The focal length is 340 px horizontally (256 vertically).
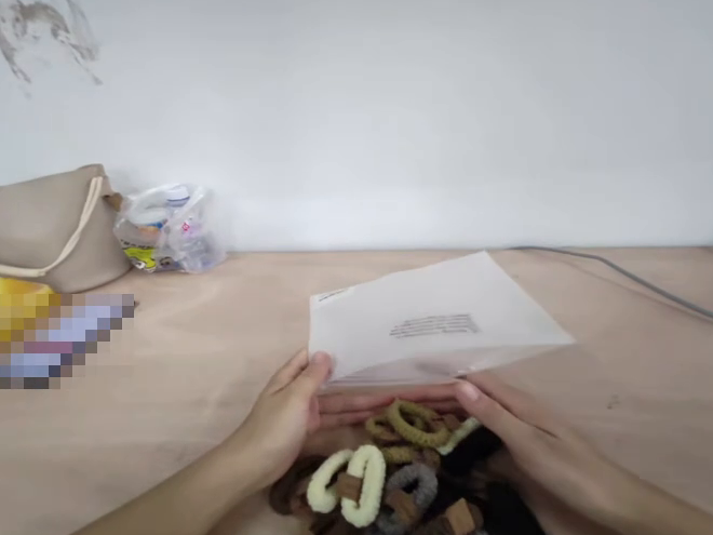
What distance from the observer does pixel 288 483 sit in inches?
9.89

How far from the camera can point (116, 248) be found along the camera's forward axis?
0.484 meters

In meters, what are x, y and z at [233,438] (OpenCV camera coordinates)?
(-0.081, 0.146, 0.224)

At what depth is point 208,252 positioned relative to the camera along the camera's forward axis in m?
0.517

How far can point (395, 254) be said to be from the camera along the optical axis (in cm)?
56.1

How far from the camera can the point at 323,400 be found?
291 mm

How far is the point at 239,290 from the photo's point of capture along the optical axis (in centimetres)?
47.5

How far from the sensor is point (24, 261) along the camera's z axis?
0.408 meters

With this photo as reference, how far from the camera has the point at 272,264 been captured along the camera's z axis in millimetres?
545

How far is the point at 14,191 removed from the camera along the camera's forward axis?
38.8 centimetres
